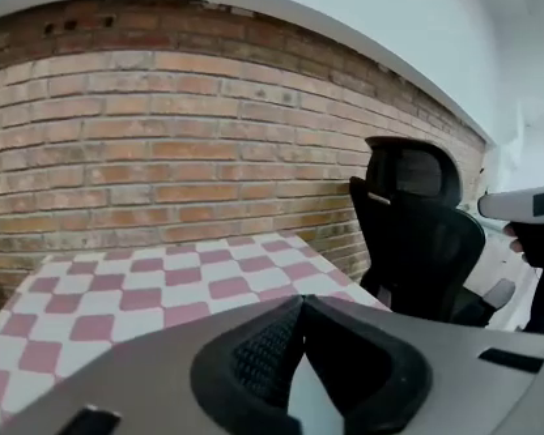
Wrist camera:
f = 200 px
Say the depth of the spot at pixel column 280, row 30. 454 mm.
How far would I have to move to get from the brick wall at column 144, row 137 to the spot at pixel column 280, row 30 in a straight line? 502 mm.
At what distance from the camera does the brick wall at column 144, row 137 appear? 451 mm.
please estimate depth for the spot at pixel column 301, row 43 490 mm.
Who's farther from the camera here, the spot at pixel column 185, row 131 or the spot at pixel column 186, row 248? The spot at pixel column 186, row 248.
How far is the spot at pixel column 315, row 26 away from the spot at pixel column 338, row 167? 485 mm.
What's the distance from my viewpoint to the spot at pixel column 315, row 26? 420 mm.
